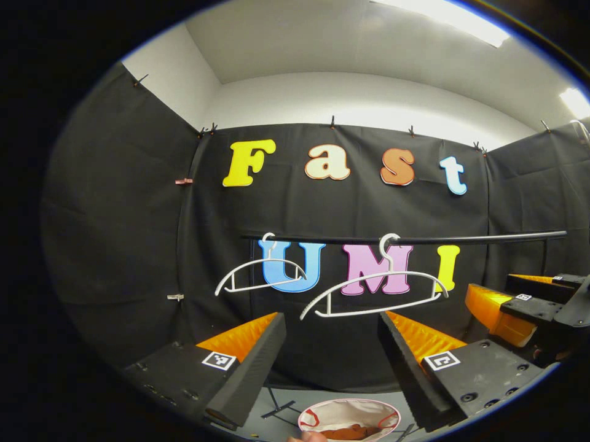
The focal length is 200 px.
Query: What's the 3D distance pixel <187, 197> to the black rail at <406, 240>?
(a) 169.7 cm (b) 258.0 cm (c) 73.5 cm (d) 111.7 cm
Result: (d)
Query: Estimate the distance from the camera to the black rail at <406, 240>.
(a) 35.0 cm (b) 58.9 cm
Result: (a)
Query: is the camera less than 79 cm away from pixel <270, 175>
(a) Yes (b) No
Result: (b)
Query: What depth would a depth sensor at the camera report for pixel <443, 172>?
(a) 163.2 cm (b) 81.9 cm (c) 325.0 cm
Result: (b)
Query: is pixel <428, 321> more distant from the lens than pixel <267, 99>
(a) No (b) Yes
Result: (a)
Query: What's the distance to pixel <187, 197> from the camera position?
(a) 102.8 cm (b) 52.6 cm (c) 13.8 cm (d) 27.0 cm
Result: (a)
